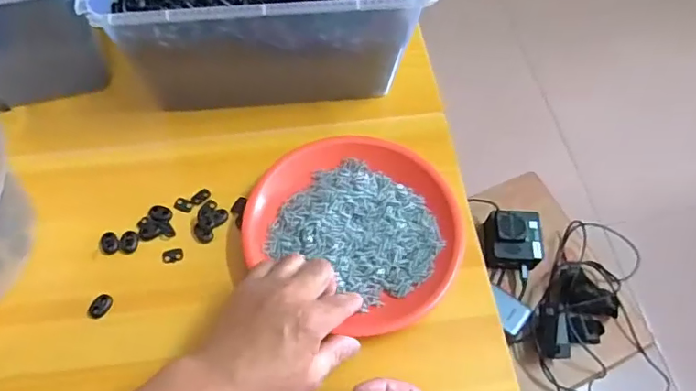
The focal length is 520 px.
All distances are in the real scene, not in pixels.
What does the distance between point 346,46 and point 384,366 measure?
294 millimetres

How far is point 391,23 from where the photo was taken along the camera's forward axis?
489mm

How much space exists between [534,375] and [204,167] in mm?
517

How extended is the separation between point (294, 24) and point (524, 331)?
50.8 centimetres

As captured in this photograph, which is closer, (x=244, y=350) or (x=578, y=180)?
(x=244, y=350)

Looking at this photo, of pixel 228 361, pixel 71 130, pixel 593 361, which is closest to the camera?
pixel 228 361

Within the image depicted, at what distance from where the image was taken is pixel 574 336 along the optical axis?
2.301ft

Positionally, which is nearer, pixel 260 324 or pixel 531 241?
pixel 260 324

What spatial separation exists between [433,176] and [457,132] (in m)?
0.80

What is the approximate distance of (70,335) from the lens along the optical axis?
44.4 cm

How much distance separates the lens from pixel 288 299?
1.221 ft

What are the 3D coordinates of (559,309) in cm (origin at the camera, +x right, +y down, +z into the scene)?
(28.6, 15.5, 70.4)

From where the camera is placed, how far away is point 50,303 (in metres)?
0.45

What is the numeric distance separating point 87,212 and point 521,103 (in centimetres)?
103.3

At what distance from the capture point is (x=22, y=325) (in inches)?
17.45

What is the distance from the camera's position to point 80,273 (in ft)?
1.53

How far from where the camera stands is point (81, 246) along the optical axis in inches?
18.68

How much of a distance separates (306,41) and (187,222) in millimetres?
202

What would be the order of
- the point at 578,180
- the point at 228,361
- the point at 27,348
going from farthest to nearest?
the point at 578,180 → the point at 27,348 → the point at 228,361

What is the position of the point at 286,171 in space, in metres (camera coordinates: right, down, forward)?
(-0.059, -0.021, 0.502)

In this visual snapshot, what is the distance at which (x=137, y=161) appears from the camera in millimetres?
529

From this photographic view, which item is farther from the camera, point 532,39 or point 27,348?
point 532,39

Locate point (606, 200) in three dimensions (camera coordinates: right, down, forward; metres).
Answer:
(0.556, 0.013, 1.140)
